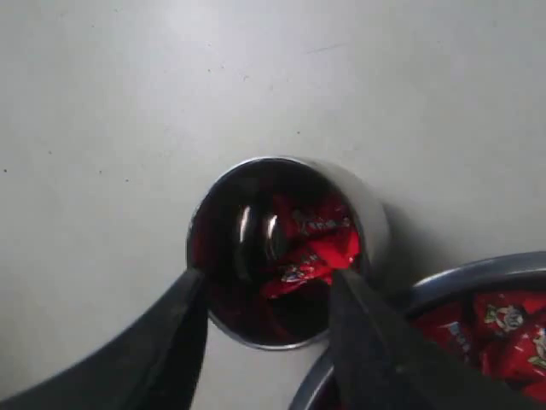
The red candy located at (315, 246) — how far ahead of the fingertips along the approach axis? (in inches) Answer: 2.5 inches
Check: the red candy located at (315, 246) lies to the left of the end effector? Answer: No
